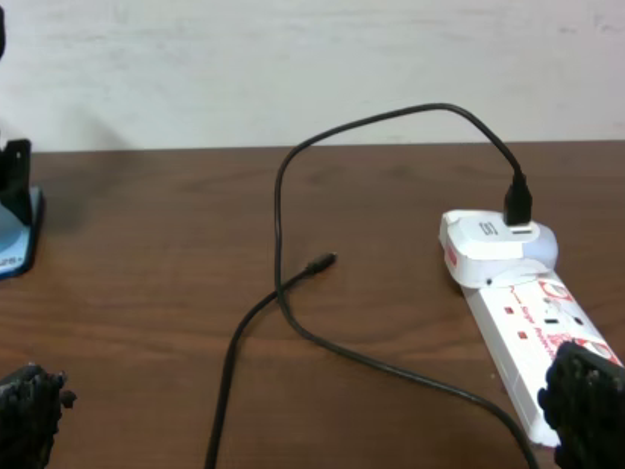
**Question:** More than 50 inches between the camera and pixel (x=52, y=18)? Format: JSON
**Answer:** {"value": false}

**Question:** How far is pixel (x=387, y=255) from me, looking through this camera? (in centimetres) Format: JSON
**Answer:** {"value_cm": 41.5}

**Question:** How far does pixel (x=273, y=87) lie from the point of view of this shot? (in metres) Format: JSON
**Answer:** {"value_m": 0.569}

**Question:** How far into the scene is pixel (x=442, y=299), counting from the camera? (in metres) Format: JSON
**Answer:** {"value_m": 0.369}

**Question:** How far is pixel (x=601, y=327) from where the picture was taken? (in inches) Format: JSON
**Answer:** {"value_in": 13.6}

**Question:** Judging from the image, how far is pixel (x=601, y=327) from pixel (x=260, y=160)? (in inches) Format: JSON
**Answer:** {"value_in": 14.8}

